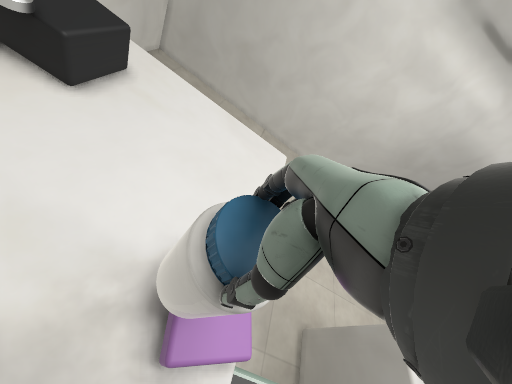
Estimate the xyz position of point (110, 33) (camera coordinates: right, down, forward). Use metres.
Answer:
(-0.392, -0.427, 0.527)

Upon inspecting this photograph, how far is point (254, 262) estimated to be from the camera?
15.7 cm

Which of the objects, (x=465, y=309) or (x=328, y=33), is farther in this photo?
(x=328, y=33)

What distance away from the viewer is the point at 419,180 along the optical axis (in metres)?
2.522

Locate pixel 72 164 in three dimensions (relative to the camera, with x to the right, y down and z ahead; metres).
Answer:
(-0.403, -0.060, 0.430)

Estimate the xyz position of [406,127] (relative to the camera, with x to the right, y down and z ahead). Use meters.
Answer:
(1.652, -0.708, 2.147)

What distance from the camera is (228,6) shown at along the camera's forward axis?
6.016 feet

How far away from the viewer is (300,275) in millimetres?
95

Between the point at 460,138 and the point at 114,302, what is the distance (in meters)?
3.093

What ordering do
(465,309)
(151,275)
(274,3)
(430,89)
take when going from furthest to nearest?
(430,89), (274,3), (151,275), (465,309)

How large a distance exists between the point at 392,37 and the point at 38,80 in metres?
2.368

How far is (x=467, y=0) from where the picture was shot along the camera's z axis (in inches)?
57.91

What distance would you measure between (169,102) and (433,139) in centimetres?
271.3

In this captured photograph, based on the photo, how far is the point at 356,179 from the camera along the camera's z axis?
0.074 metres

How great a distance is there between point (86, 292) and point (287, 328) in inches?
52.68

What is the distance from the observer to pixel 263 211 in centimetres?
18.9

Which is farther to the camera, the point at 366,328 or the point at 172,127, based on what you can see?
the point at 366,328

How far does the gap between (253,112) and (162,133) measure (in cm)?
203.8

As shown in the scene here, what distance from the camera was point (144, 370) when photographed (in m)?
0.328

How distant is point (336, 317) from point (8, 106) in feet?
6.773

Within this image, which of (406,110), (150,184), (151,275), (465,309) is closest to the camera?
(465,309)

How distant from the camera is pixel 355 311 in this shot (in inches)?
68.79

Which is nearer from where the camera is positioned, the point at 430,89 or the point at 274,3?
the point at 274,3
